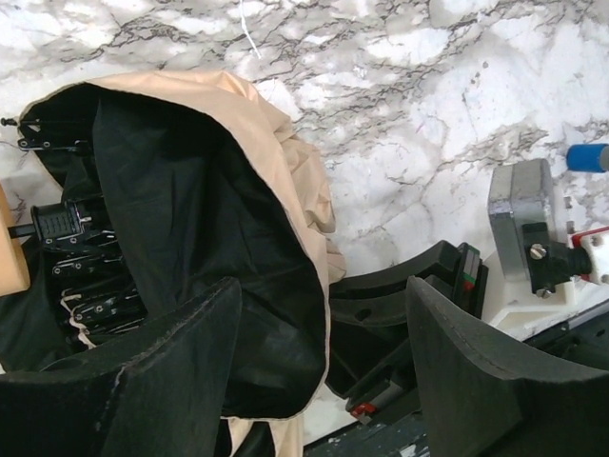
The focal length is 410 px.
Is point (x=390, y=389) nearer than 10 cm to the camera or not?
no
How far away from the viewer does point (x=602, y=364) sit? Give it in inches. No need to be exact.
Maybe 15 in.
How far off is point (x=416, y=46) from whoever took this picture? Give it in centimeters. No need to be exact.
It's about 31 cm away.
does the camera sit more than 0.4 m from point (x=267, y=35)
no
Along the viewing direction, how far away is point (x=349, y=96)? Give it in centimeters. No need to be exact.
About 29 cm.
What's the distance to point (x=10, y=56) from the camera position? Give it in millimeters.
Around 221 mm.
